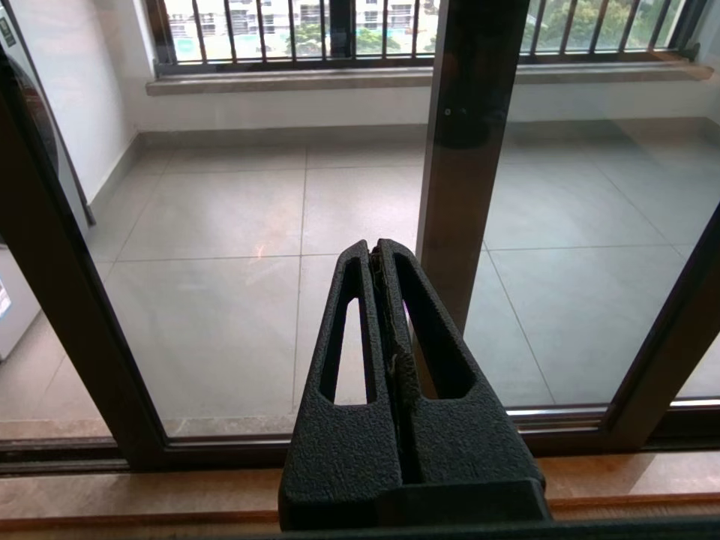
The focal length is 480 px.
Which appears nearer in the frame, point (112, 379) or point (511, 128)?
point (511, 128)

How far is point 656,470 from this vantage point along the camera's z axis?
3.201 ft

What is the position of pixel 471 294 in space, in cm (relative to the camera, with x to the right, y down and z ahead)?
(16.3, 3.6, 72.2)

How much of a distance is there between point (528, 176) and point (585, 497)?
69.4cm

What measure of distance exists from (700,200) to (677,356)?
289mm

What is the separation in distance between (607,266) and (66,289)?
2.483ft

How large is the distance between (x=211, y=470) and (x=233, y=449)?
8.1 cm

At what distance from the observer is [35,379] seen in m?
1.158

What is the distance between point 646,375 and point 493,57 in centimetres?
60.4

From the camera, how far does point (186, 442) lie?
0.937m

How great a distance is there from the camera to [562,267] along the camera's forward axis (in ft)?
2.262

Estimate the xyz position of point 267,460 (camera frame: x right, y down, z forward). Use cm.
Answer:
(-18.1, 37.0, 92.7)

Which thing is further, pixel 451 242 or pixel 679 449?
pixel 679 449

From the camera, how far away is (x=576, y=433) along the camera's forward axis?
0.930 metres

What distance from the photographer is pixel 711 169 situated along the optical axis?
60.5 centimetres

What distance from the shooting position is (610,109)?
0.544 m

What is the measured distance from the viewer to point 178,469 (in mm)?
959

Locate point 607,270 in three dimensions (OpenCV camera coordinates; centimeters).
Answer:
(35.0, 0.1, 69.7)

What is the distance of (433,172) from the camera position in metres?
0.596

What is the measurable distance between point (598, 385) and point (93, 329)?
85.1 cm
